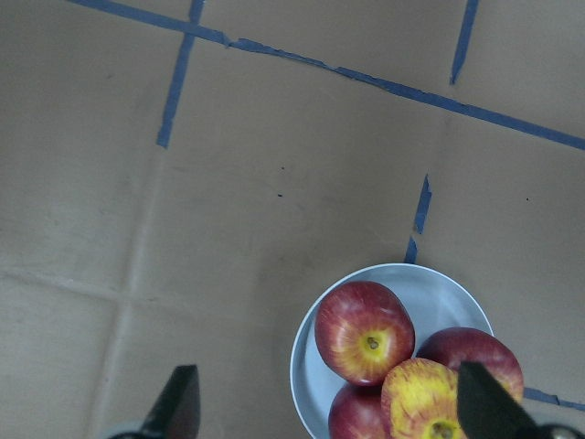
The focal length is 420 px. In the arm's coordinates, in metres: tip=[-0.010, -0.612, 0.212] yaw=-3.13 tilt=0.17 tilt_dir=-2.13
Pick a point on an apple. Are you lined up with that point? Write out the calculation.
Apple: at (364, 329)
Where the gripper would land: (288, 296)
Error right in the image ≈ 0.049 m
Error up in the image ≈ -0.016 m
Image right, in the arm's axes = (cos(yaw), sin(yaw)) = (cos(-3.13), sin(-3.13)) = (-1.000, -0.012)
Image up, in the arm's axes = (-sin(yaw), cos(yaw)) = (0.012, -1.000)
Move = error right × image right + error up × image up = 0.049 × (-1.000, -0.012) + (-0.016) × (0.012, -1.000) = (-0.049, 0.015) m
Target = tip + move = (-0.010, -0.612) + (-0.049, 0.015) = (-0.059, -0.597) m
Length of the move = √((-0.049)² + 0.015²) = 0.051 m
Lined up (within 0.02 m)? 0.051 ≥ 0.02, so no
